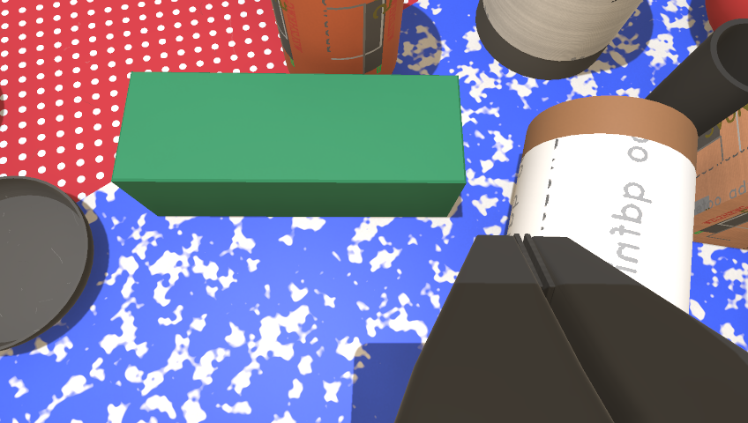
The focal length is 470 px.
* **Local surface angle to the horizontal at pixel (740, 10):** 90°
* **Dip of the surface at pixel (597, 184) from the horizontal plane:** 24°
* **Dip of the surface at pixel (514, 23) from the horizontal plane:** 90°
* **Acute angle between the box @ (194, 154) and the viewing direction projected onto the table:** 85°
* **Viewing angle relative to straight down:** 18°
